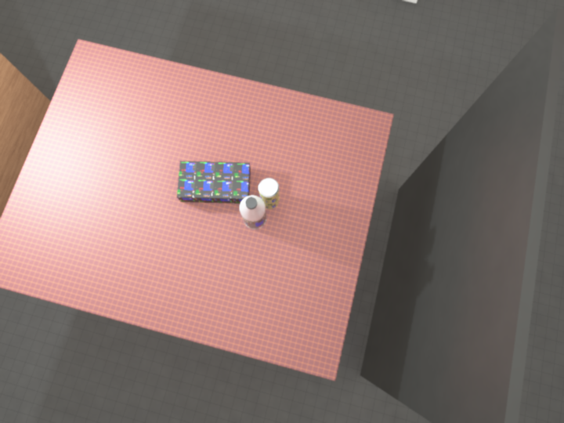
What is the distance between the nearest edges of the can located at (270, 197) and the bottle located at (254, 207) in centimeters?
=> 0.8
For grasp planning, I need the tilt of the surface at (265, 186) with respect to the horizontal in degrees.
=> 1
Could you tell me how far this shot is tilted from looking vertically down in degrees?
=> 14
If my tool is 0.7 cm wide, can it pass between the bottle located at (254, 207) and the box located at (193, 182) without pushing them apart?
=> yes
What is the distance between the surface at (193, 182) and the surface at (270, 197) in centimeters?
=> 24.0
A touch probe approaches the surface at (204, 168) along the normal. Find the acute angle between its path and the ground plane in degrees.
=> 90
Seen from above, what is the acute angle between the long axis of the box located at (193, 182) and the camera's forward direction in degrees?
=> 89
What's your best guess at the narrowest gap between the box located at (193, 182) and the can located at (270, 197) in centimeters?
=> 3.4
